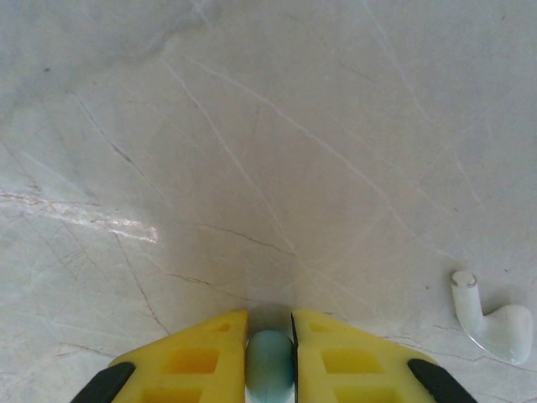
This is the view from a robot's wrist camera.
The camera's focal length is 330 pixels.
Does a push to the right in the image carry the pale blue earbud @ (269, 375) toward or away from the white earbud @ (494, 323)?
toward

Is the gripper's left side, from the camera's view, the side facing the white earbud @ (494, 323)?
no

